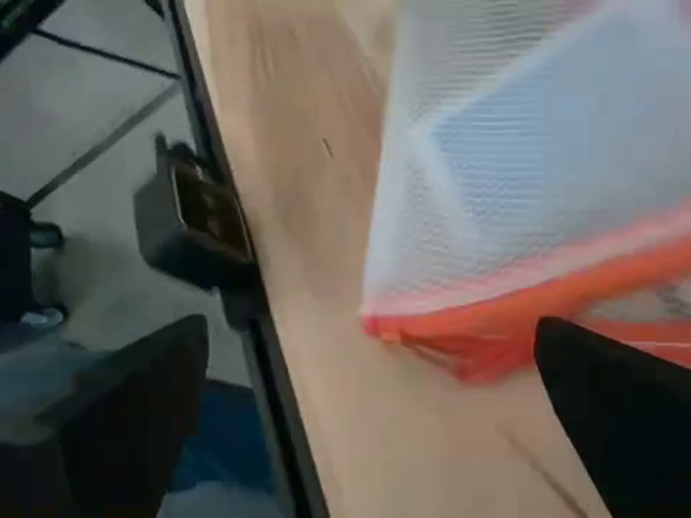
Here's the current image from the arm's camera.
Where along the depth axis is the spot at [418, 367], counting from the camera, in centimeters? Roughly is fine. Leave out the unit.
18
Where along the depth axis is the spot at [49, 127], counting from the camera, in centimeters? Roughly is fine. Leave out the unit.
202
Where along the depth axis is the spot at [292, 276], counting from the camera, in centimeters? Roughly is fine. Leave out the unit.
22
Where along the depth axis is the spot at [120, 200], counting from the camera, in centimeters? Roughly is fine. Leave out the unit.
159
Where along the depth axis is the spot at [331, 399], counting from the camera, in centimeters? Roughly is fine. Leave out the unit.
19
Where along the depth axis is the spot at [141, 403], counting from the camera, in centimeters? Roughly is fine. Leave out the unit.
7
